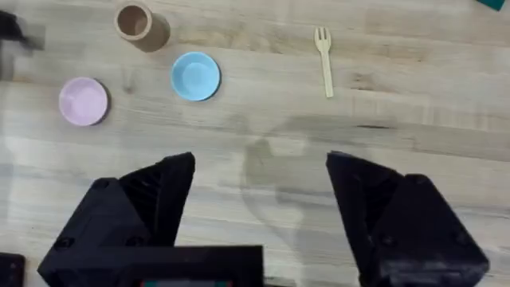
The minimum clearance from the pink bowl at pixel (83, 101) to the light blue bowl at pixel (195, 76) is 107 mm.
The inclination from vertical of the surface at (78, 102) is 88°.
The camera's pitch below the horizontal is 87°.
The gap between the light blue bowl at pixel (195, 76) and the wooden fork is 160 mm.
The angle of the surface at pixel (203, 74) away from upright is 85°.
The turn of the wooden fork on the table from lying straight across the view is 87°.
